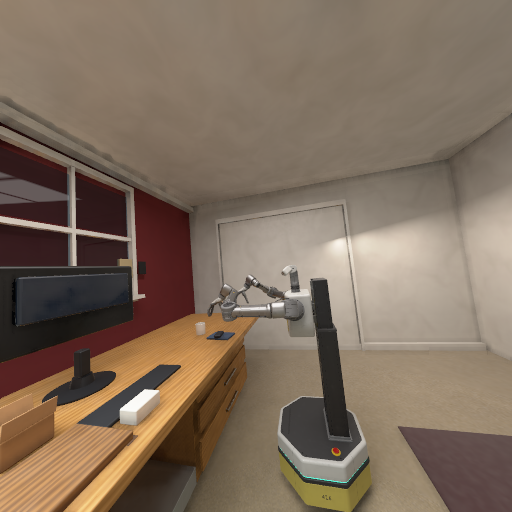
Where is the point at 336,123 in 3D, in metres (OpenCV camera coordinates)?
(0.791, -1.302, 1.808)

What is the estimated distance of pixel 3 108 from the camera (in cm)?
127.3

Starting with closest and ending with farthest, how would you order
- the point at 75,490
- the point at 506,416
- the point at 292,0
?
the point at 75,490 → the point at 292,0 → the point at 506,416

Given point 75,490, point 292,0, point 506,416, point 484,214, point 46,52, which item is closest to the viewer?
point 75,490

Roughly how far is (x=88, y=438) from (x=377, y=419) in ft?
6.43

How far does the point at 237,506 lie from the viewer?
1.04m

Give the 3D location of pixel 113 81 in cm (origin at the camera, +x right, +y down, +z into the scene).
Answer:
(-96.8, -118.5, 124.9)

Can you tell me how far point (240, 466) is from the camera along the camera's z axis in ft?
4.12

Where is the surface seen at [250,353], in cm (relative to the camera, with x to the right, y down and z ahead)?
(-8.8, 156.6, 295.5)

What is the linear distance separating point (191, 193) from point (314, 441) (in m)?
3.23

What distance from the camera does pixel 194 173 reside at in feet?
8.08

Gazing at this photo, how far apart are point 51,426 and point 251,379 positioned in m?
1.95

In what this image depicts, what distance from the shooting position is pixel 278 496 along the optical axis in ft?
3.51

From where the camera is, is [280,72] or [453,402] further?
[453,402]

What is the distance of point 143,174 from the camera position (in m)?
2.38

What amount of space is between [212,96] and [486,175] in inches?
125.62

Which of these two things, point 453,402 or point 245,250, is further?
point 245,250

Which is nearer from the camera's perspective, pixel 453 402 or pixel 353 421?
pixel 353 421

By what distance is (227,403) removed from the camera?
1.61 m

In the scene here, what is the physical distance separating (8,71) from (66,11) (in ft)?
2.09

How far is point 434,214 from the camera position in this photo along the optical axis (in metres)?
2.69

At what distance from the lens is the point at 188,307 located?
3.28 m

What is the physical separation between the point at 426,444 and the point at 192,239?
370.2cm
